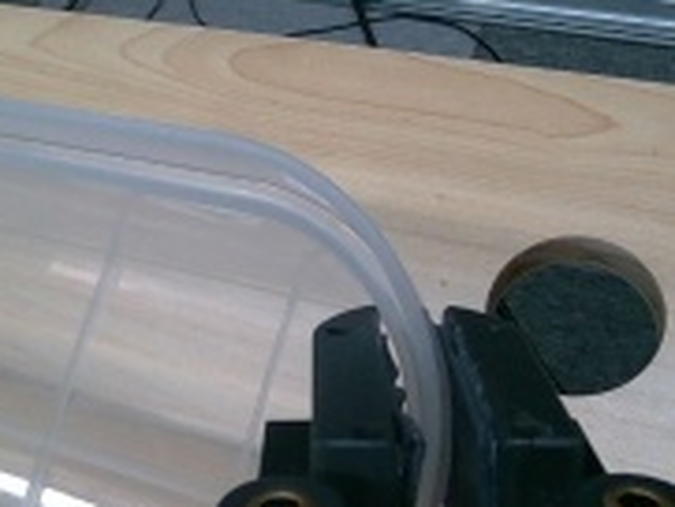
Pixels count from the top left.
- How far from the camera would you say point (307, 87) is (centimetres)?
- 29 centimetres
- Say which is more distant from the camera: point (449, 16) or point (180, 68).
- point (449, 16)
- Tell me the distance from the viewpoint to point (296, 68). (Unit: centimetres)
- 30 centimetres
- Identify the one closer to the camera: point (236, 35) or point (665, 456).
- point (665, 456)
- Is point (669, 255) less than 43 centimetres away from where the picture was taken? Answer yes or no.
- yes
